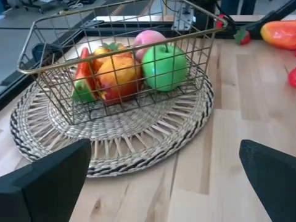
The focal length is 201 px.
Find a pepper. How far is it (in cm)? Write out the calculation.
Pixel: (288, 32)
Edges: (291, 20), (291, 50)
Size in pixels = 50 - 20 = 30 px
True size ≈ 6.6 cm
Distance = focal length · true size / size in pixels = 201 · 6.6 / 30 = 44.2 cm
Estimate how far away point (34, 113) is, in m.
0.375
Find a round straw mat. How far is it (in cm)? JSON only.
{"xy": [134, 148], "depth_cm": 29.8}
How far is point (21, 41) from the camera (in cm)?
291.3
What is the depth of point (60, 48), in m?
0.532
